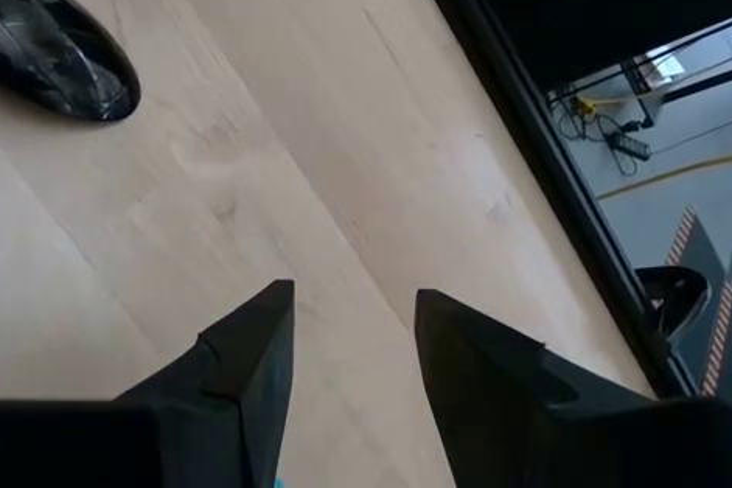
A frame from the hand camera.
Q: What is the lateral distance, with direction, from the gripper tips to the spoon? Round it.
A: That's 10 centimeters to the left.
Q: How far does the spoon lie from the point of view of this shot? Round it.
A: Depth: 15 centimeters.
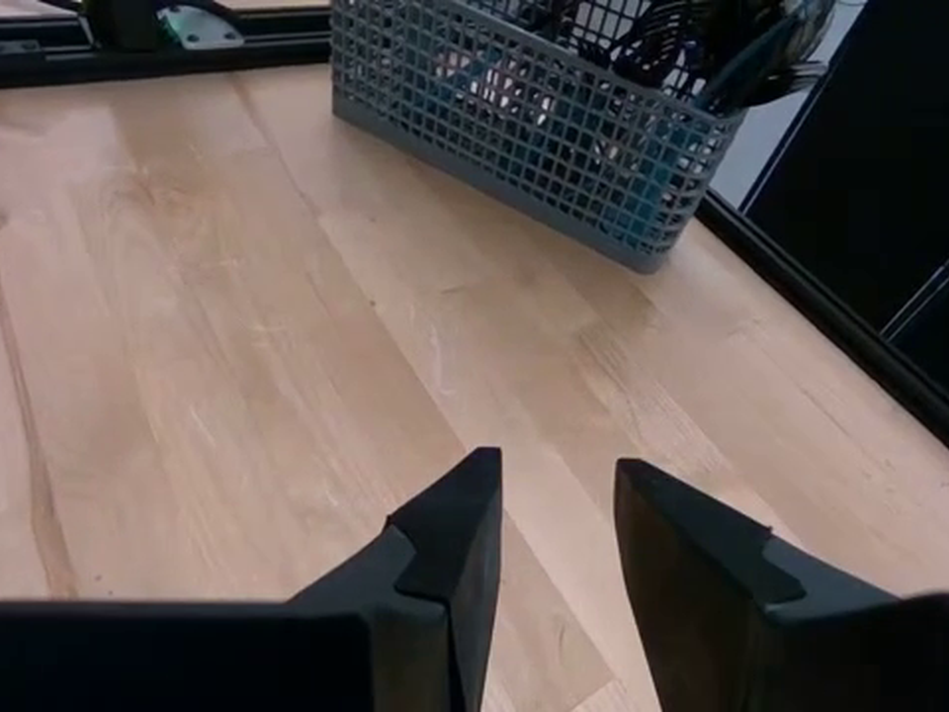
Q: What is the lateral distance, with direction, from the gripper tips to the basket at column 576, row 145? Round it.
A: That's 4 centimeters to the right.
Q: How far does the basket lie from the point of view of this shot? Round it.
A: Depth: 45 centimeters.
